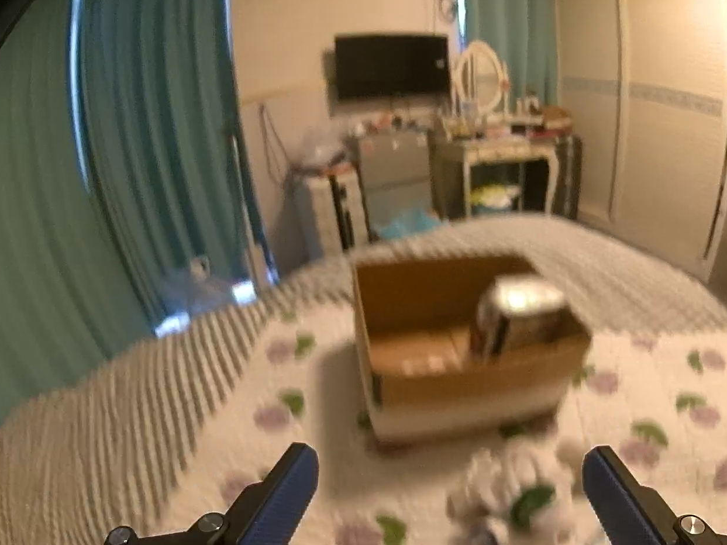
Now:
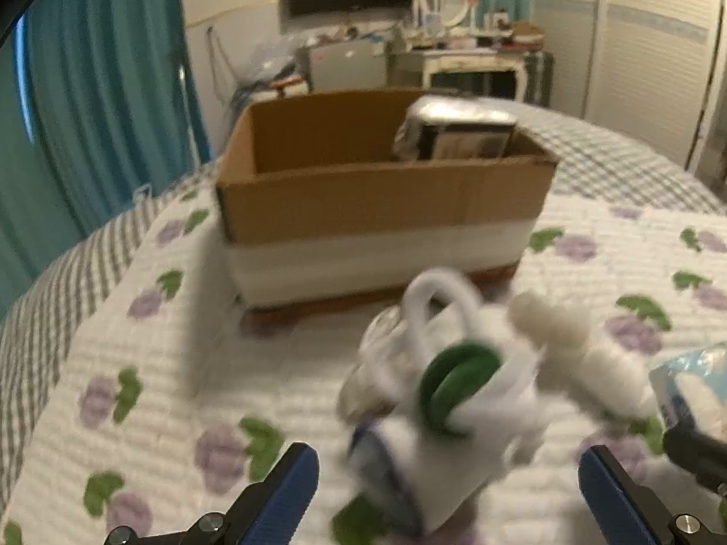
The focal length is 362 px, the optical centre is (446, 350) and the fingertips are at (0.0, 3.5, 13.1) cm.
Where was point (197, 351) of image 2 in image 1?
[330, 463]
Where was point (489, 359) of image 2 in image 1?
[549, 493]
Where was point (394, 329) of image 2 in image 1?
[492, 468]
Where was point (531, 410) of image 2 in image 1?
[569, 512]
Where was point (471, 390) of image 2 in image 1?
[538, 504]
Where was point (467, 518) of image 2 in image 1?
out of view
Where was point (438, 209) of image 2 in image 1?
[514, 384]
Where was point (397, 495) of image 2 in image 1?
out of view
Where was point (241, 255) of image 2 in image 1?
[383, 411]
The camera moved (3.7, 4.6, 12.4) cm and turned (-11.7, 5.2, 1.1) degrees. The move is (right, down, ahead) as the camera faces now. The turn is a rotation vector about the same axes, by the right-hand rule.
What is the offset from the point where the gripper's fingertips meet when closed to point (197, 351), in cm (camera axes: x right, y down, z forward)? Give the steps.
Match in image 1: (330, 463)
Lens distortion: too large to triangulate
Depth by eye ≈ 22.0 cm
Right of the camera ≈ -18.3 cm
Down from the camera ≈ 0.0 cm
Offset = (right, down, depth) - fingertips = (-18.3, 0.0, 22.0) - (0.0, 3.5, 13.1) = (-18.3, -3.5, 8.9) cm
Between the fingers? no
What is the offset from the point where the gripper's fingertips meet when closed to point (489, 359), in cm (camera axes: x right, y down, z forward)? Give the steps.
Match in image 1: (549, 493)
Lens distortion: too large to triangulate
Depth by eye ≈ 13.2 cm
Right of the camera = (x - centre x) × depth / focal length = (489 - 446) × 13.2 / 362 = 1.6 cm
Down from the camera = (y - centre y) × depth / focal length = (359 - 350) × 13.2 / 362 = 0.3 cm
Offset = (right, down, depth) - fingertips = (1.6, 0.3, 13.2) - (0.0, 3.5, 13.1) = (1.6, -3.2, 0.1) cm
Between the fingers? no
